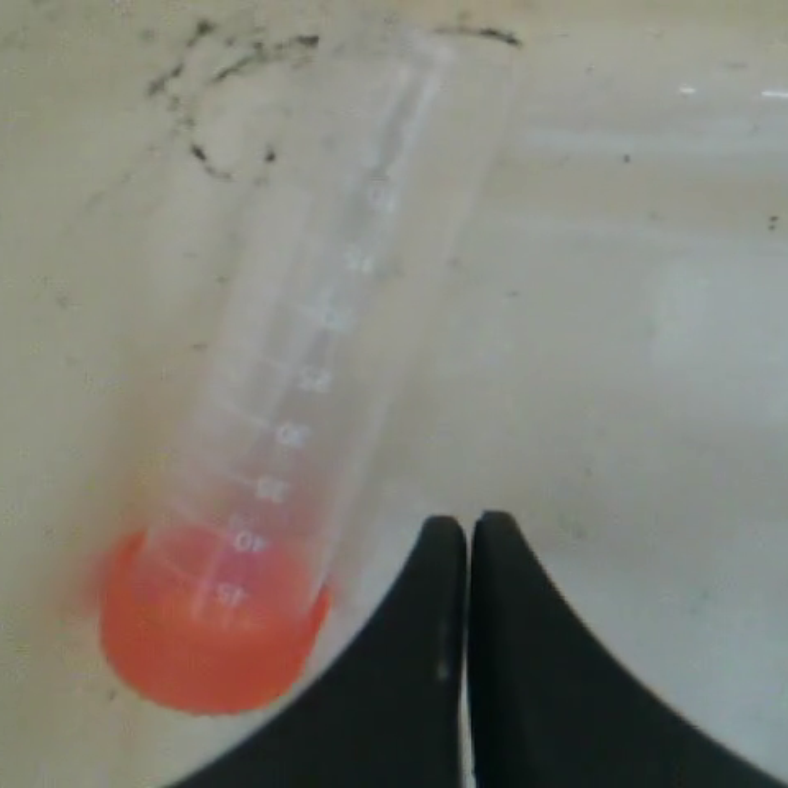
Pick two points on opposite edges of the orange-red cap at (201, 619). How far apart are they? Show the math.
Actual size ≈ 3.4 cm
Edge pixels: (100, 596), (313, 646)
Apparent size = √((313 − 100)² + (646 − 596)²) = 219 px
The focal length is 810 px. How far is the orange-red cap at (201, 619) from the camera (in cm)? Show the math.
Distance = focal length × actual size ÷ apparent size = 810 × 3.4 ÷ 219 = 12.6 cm
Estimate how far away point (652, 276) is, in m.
0.128
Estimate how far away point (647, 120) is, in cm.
12.4
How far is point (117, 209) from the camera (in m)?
0.120
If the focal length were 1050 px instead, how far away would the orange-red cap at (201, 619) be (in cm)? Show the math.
Distance = focal length × actual size ÷ apparent size = 1050 × 3.4 ÷ 219 = 16.3 cm
